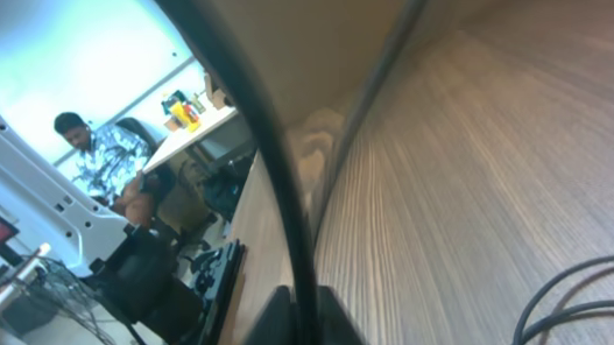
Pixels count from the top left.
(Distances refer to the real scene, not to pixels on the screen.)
Going straight from pixel 424,46 to pixel 111,286 covers 27.8 in.
From the lens, pixel 274,103 is about 33.0 in away.
The range from the camera to pixel 424,46 is 30.7 in.
The range from the camera to pixel 197,219 is 97.5 in.
The estimated depth of pixel 406,312 from the camera is 13.0 in.
